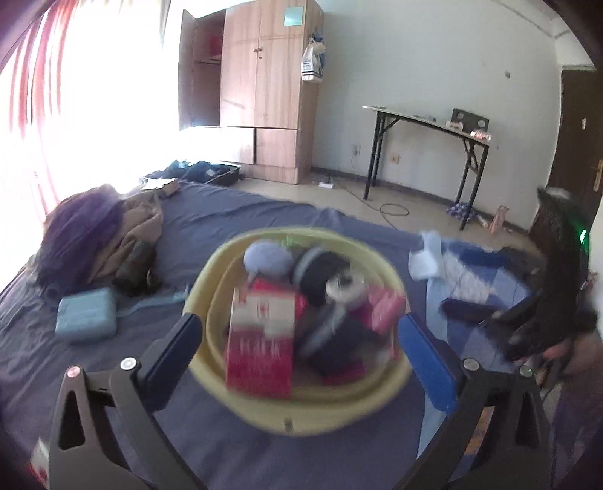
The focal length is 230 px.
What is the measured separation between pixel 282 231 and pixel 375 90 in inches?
70.19

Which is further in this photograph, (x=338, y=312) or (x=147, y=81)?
(x=147, y=81)

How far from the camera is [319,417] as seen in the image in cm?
14.7

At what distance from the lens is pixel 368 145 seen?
5.722 feet

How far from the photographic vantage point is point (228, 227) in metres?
0.389

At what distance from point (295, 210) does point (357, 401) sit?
0.353m

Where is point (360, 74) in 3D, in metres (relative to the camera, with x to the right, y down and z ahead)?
(0.499, -1.382, 1.402)

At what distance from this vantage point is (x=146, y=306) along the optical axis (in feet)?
0.795

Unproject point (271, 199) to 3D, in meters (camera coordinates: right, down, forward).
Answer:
(-0.055, -0.104, 0.476)

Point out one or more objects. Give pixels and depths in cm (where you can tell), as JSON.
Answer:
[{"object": "wardrobe", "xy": [264, 91], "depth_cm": 137.8}, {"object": "light blue packet", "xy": [87, 315]}, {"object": "yellow basin", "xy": [302, 417], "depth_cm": 14.8}, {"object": "folding table", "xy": [426, 121], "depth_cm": 113.4}]

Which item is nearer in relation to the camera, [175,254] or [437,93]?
[175,254]

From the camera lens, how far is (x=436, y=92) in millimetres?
1251

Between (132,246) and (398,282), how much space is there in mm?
381

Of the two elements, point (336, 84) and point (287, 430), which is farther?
point (336, 84)

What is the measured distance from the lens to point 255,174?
179.7cm

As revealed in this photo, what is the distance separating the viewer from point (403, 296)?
23.1 cm

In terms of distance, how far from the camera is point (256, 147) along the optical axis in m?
1.656

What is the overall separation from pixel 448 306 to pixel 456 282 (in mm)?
77
